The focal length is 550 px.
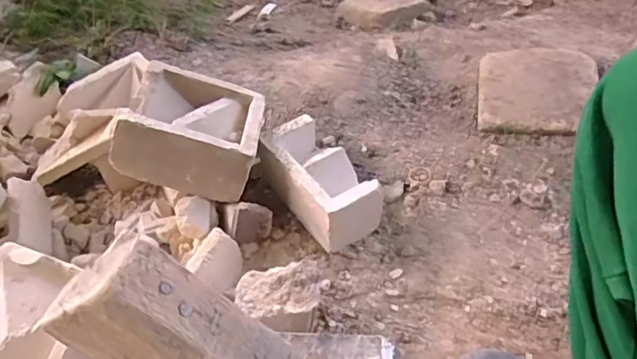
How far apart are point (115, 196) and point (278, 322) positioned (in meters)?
0.435

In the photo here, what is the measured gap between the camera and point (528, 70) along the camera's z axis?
971 mm

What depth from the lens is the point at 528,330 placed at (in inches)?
28.04

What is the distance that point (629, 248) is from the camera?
371 mm

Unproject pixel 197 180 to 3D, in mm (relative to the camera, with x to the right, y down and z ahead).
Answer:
(-180, 2, 814)

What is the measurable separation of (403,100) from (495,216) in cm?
32.2

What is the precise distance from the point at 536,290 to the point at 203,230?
48.3 centimetres

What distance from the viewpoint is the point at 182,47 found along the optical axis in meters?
1.203

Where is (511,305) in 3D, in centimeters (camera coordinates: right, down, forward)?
(26.2, 17.1, 74.2)

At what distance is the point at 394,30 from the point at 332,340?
37.87 inches

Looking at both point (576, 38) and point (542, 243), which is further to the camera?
point (576, 38)

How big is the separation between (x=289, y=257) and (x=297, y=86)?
375 mm

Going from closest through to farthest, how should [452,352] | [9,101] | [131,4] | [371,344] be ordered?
[371,344], [452,352], [9,101], [131,4]

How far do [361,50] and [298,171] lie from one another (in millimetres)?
478

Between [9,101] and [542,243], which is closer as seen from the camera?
[542,243]

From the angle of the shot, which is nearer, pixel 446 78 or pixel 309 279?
pixel 309 279

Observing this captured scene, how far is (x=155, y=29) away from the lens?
1242 millimetres

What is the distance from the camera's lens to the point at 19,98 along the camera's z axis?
102.3 centimetres

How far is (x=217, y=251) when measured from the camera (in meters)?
0.753

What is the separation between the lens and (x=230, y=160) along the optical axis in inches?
31.09

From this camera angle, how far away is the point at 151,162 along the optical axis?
2.604 ft

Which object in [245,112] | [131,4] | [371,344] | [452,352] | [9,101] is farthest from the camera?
[131,4]

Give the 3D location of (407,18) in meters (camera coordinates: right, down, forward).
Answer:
(0.237, -0.426, 1.450)
